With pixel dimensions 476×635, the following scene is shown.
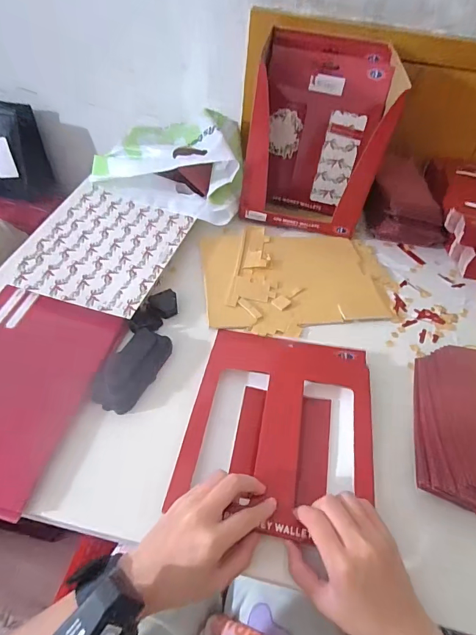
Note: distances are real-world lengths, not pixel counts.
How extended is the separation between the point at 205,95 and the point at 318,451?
0.70m

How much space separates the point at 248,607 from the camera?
443 millimetres

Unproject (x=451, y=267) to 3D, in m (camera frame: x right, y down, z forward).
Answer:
(0.362, -0.085, 0.649)

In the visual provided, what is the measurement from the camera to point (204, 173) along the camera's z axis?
2.052 feet

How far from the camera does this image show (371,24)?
0.65 metres

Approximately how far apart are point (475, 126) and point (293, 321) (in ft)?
1.74

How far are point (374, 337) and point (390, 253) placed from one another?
8.02 inches

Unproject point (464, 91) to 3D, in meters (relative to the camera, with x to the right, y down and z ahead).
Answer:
(0.395, -0.393, 0.667)

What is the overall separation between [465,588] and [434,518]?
0.187 feet

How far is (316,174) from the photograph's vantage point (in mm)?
675

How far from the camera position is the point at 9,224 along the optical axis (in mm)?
822

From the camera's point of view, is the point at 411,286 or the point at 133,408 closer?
the point at 133,408

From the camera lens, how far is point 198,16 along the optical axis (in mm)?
694

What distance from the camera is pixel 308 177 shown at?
2.235 ft

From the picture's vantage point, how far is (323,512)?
32.8 centimetres

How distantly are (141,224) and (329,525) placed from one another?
19.14 inches

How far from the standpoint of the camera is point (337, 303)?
0.56 metres

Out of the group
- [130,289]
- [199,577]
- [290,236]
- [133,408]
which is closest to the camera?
[199,577]

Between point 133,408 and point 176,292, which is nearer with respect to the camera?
point 133,408

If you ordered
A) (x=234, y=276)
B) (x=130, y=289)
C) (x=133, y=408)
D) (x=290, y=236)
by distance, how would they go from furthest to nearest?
1. (x=290, y=236)
2. (x=234, y=276)
3. (x=130, y=289)
4. (x=133, y=408)

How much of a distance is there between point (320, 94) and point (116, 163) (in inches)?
13.87

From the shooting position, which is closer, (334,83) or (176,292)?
(176,292)

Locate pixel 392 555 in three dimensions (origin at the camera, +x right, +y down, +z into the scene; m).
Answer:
(0.123, 0.190, 0.306)
